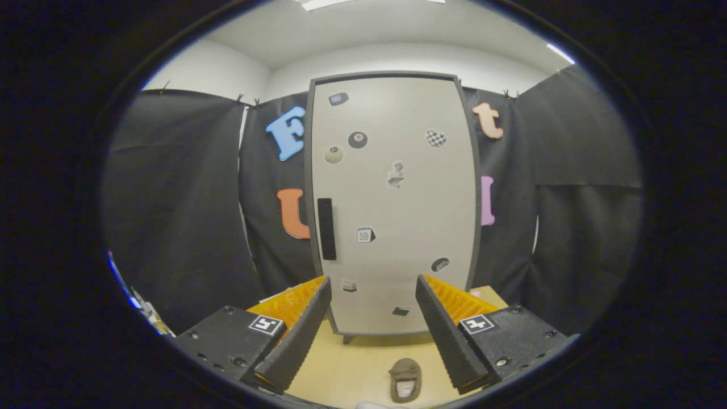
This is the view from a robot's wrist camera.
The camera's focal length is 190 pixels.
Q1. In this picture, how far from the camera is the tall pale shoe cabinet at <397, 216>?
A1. 0.385 m

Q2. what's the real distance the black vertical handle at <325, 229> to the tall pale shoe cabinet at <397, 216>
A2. 0.158 m

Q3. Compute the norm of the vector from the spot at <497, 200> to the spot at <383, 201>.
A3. 0.822 m

